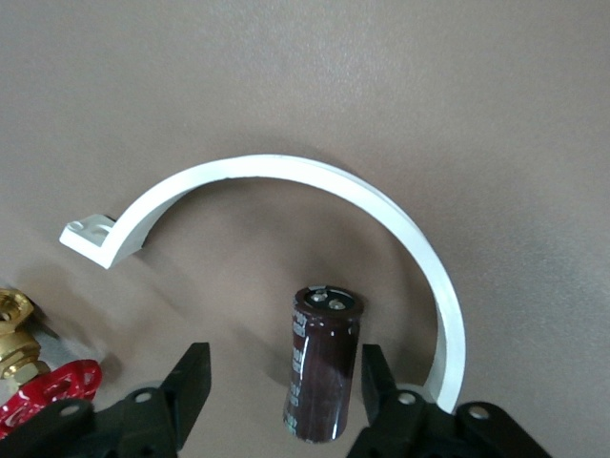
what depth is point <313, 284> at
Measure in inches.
Maybe 6.7 inches.
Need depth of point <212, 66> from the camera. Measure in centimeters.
Somewhere near 15.2 centimeters.
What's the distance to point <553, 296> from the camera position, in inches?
Estimated at 6.0 inches.
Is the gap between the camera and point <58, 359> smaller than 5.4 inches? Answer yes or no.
no
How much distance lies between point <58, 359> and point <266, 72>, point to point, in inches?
approx 7.6 inches
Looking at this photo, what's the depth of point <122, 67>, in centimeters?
Its depth is about 15.8 centimeters.
